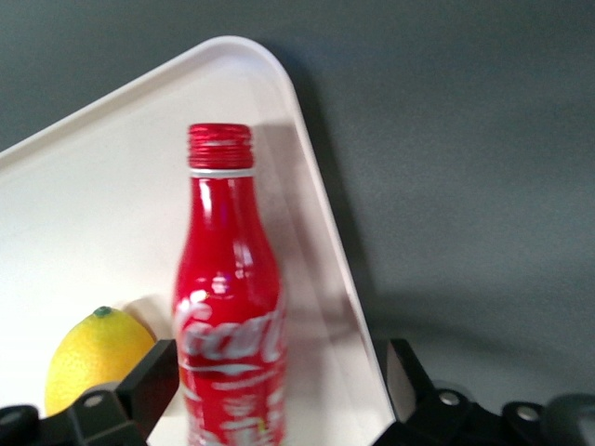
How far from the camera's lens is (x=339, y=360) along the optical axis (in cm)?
18.6

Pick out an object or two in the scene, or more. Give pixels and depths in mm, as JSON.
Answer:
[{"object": "tray floor", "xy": [102, 204], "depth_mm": 218}]

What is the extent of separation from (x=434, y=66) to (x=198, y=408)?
178 millimetres

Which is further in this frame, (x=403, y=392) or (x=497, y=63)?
(x=497, y=63)

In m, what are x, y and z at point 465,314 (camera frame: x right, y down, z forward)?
(0.076, 0.042, 0.166)

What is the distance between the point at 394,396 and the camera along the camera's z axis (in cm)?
12.7

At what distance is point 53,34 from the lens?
0.213 meters

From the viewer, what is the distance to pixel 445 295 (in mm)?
167

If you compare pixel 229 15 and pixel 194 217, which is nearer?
pixel 194 217

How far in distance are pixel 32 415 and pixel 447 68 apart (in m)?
0.185

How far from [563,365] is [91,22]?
0.299 meters

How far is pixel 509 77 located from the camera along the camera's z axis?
0.474ft

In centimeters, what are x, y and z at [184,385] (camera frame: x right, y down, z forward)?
(-5.1, 7.0, 15.4)

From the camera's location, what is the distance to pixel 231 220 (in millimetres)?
151

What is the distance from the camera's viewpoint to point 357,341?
18.1 centimetres

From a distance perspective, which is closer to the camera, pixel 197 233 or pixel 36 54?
pixel 197 233

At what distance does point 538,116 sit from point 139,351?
8.99 inches

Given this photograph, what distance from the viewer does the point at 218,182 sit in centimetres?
15.0
